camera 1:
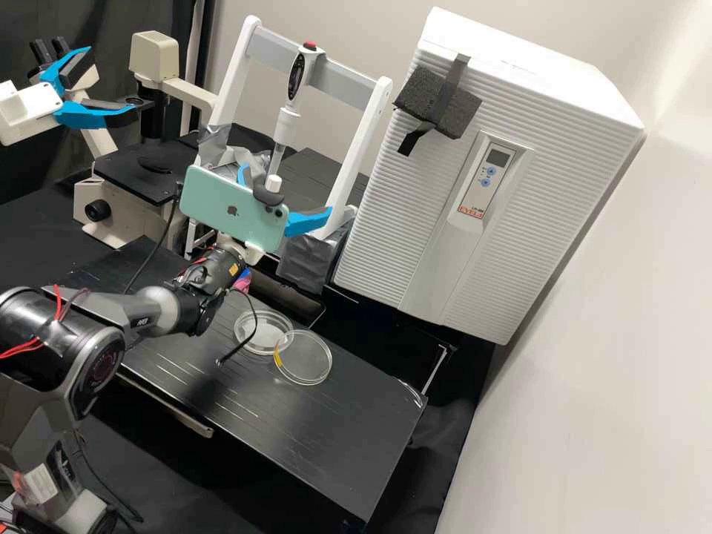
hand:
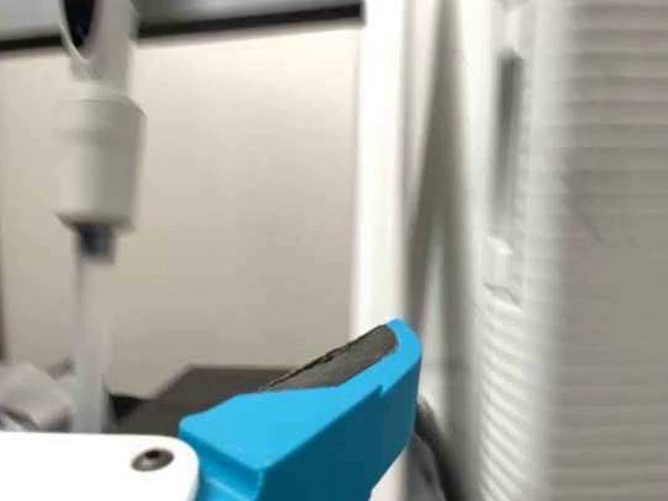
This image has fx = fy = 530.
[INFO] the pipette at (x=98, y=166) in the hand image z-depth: 0.248m.
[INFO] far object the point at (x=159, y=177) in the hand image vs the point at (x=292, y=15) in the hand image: The point at (x=159, y=177) in the hand image.
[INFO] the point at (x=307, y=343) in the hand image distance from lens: 0.807m.
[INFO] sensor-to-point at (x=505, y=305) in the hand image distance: 0.203m.
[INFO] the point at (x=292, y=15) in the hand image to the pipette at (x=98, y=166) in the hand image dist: 0.120m.
